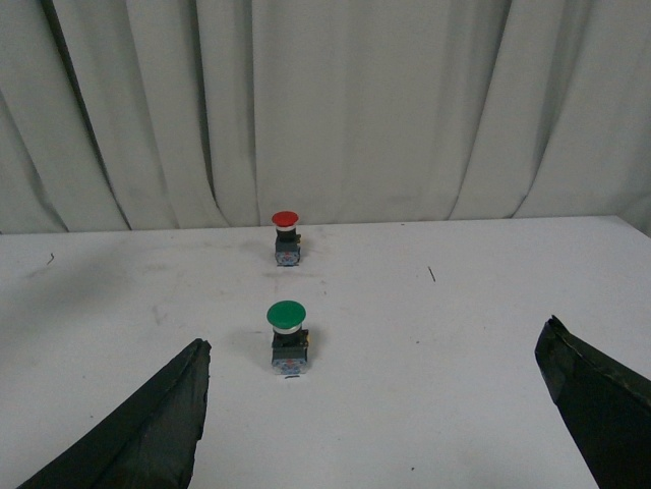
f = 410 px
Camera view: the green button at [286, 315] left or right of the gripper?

Left for the green button at [286, 315].

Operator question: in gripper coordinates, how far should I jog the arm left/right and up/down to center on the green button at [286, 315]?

Move the gripper 48mm left and 187mm down.

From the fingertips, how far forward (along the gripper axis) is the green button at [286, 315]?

Around 238mm to go.

